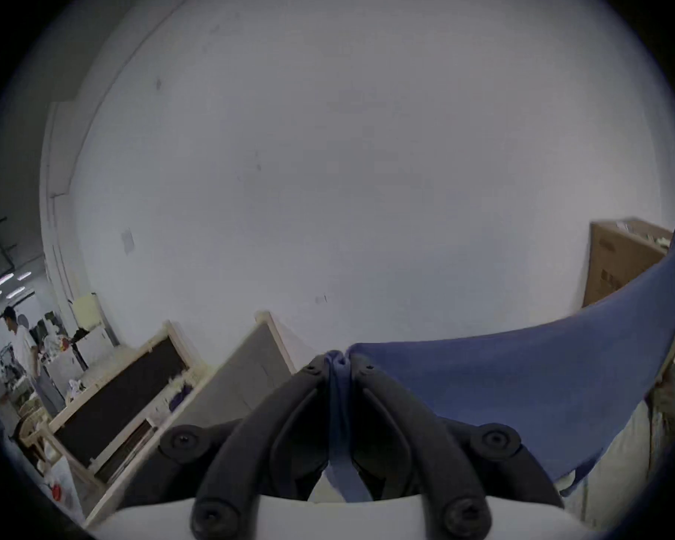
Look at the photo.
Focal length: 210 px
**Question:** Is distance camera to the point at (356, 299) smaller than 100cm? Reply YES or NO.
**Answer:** YES

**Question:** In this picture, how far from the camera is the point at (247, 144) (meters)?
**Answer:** 0.665m

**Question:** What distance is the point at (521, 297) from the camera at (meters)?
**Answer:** 0.635m

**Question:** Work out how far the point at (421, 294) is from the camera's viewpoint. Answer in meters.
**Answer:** 0.728m

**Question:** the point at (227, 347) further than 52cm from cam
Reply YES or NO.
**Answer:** YES

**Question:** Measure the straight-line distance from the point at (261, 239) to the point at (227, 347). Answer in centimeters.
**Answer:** 72.5cm

